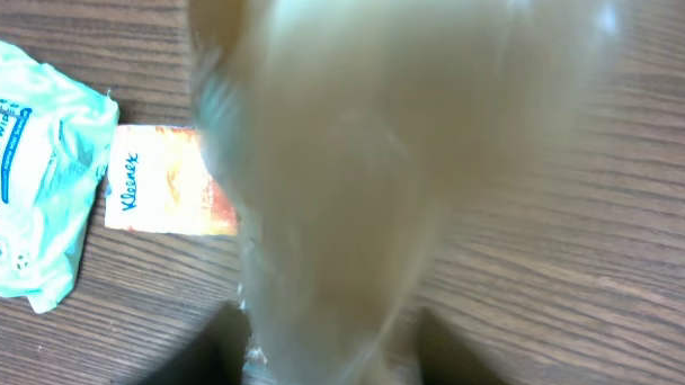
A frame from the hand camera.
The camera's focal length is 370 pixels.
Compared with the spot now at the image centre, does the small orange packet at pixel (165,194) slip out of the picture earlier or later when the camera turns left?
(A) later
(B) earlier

(A)

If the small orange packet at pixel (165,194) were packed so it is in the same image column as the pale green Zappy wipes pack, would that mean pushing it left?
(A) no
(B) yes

(B)

